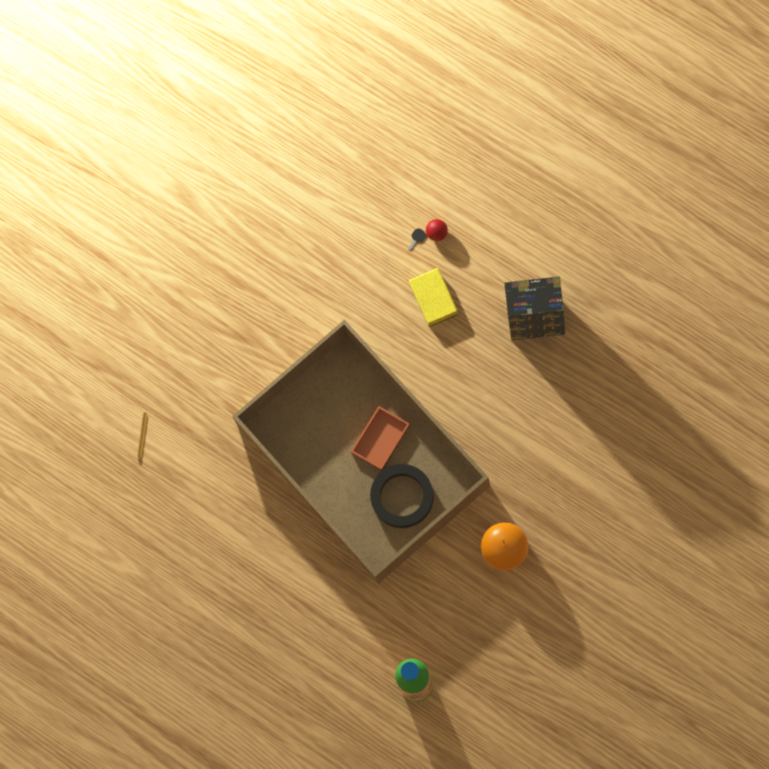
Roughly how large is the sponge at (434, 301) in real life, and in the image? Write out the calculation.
Actual size ~ 9.1 cm
Endpoints: (423, 274), (443, 320)
Apparent size = sqrt((443 - 423)**2 + (320 - 274)**2) = 50 px
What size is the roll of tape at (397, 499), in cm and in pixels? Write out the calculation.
Actual size ~ 11.0 cm
Endpoints: (379, 518), (424, 473)
Apparent size = sqrt((424 - 379)**2 + (518 - 473)**2) = 64 px
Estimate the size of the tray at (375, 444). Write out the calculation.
Actual size ~ 9.5 cm
Endpoints: (366, 461), (394, 415)
Apparent size = sqrt((394 - 366)**2 + (461 - 415)**2) = 54 px
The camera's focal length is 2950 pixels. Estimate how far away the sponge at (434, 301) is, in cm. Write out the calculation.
Depth = focal length * actual size / apparent size = 2950 * 9.1 / 50 = 536.9 cm
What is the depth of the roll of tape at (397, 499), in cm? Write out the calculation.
Depth = focal length * actual size / apparent size = 2950 * 11.0 / 64 = 507.0 cm
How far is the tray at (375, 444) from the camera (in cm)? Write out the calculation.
Depth = focal length * actual size / apparent size = 2950 * 9.5 / 54 = 519.0 cm
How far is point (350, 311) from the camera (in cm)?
523.8
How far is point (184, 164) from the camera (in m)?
5.326
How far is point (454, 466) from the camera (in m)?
5.154
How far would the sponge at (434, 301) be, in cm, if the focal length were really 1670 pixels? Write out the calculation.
Depth = focal length * actual size / apparent size = 1670 * 9.1 / 50 = 303.9 cm
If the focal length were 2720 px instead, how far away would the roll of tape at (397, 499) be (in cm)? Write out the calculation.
Depth = focal length * actual size / apparent size = 2720 * 11.0 / 64 = 467.5 cm
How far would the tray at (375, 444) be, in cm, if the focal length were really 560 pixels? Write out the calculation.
Depth = focal length * actual size / apparent size = 560 * 9.5 / 54 = 98.5 cm
